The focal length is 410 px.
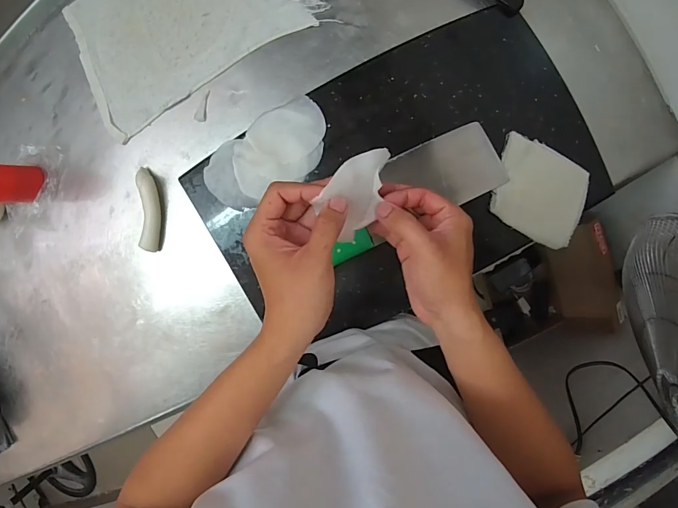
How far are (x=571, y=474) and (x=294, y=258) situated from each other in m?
0.331

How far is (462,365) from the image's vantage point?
34.0 cm

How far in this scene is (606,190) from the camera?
501mm

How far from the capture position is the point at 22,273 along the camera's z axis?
58.6 centimetres

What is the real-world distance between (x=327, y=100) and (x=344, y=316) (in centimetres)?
28.4

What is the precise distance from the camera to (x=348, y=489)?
0.746ft

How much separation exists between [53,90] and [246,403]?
2.081 ft

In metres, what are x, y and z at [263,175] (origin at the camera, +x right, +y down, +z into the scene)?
(-0.096, -0.104, 0.522)

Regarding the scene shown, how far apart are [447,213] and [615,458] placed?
25.97 inches

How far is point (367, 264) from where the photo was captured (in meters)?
0.541

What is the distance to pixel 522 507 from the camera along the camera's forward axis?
0.202 meters

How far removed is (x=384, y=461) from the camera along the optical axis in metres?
0.247

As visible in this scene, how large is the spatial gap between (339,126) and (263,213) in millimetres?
249

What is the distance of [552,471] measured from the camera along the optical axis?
30.0 cm

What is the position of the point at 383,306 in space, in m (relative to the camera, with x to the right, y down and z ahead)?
(0.060, 0.070, 0.542)

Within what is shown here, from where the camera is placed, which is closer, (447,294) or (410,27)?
(447,294)

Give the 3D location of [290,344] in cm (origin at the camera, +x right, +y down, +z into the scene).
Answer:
(-3.8, 7.1, 31.4)

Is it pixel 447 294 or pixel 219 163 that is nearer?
pixel 447 294

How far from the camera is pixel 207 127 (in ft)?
1.773

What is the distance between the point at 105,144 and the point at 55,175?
11.2 cm

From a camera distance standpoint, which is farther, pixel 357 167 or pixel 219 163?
pixel 219 163
